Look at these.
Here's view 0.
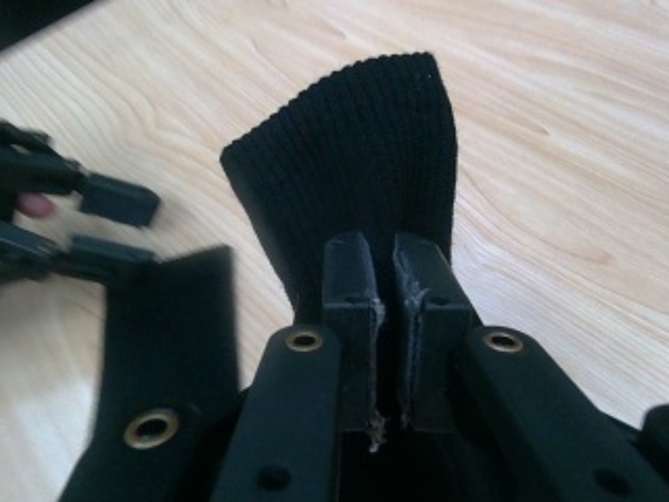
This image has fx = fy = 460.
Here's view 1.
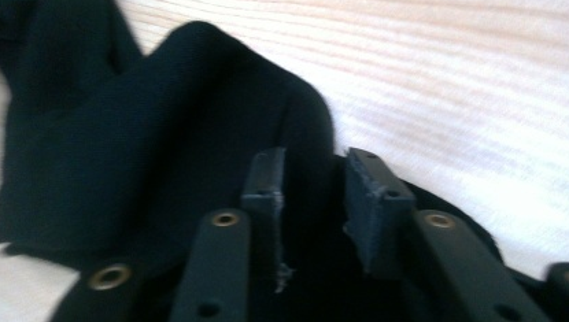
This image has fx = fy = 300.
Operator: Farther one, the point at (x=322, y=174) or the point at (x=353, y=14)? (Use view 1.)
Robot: The point at (x=353, y=14).
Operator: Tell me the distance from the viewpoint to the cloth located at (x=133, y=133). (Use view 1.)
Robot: 0.112 m.
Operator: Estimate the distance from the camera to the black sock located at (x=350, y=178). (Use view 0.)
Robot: 0.099 m.
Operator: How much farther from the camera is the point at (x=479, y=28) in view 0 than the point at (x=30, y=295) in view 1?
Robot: 0.226 m.
